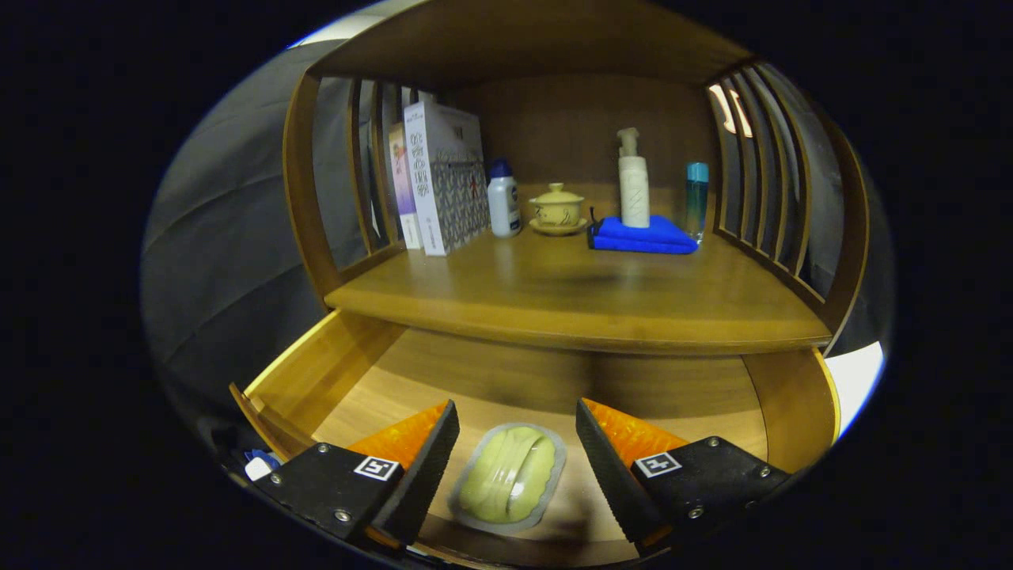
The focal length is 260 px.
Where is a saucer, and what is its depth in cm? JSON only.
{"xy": [559, 230], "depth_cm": 35.4}
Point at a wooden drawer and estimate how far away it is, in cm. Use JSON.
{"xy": [316, 372], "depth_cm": 21.0}
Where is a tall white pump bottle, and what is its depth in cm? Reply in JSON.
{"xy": [633, 180], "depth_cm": 31.1}
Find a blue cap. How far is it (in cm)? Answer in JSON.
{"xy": [500, 169], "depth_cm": 32.5}
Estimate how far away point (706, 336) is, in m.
0.136
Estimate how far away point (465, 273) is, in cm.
26.7
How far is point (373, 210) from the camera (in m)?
0.308
